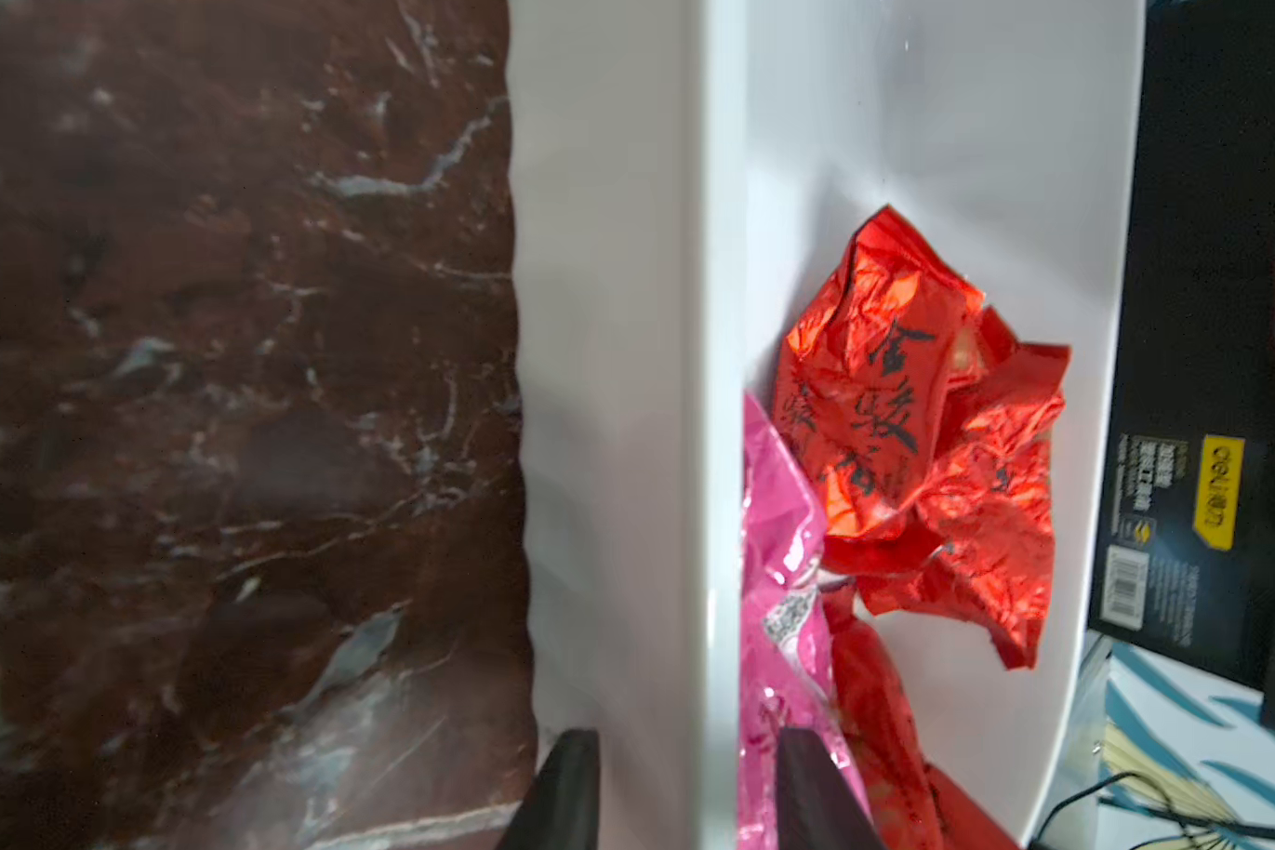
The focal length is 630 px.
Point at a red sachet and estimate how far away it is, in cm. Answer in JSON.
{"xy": [920, 405], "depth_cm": 15.0}
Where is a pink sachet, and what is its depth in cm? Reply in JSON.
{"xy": [783, 683], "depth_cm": 12.6}
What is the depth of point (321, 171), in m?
0.095
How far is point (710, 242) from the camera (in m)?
0.069
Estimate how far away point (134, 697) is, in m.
0.086
